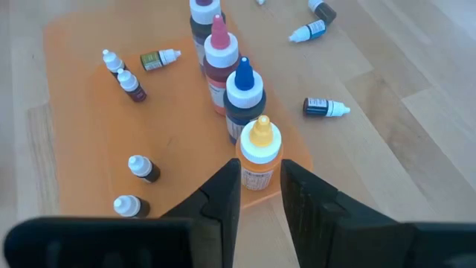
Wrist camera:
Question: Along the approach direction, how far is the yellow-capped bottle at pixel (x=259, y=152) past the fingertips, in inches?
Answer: around 1.8 inches

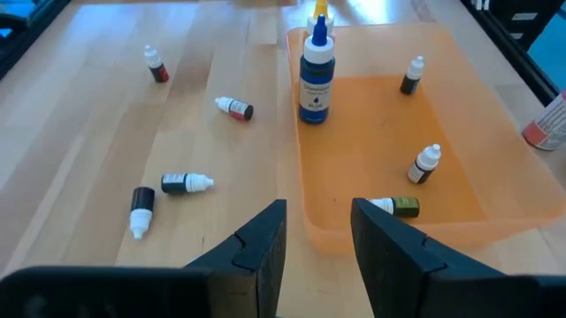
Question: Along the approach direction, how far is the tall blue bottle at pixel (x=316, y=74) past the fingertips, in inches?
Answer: around 7.4 inches

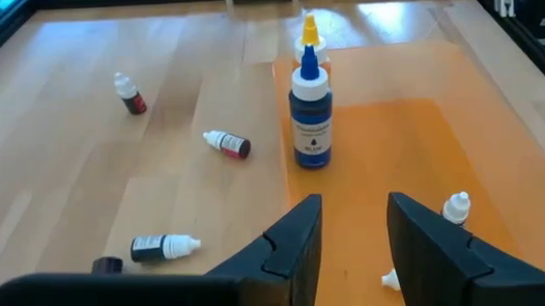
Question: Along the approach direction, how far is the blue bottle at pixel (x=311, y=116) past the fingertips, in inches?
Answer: around 6.3 inches

